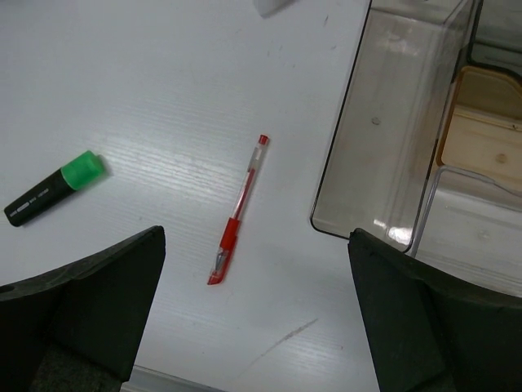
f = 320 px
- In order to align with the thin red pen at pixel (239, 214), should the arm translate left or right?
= left
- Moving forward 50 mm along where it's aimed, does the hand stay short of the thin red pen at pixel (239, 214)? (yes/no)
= yes
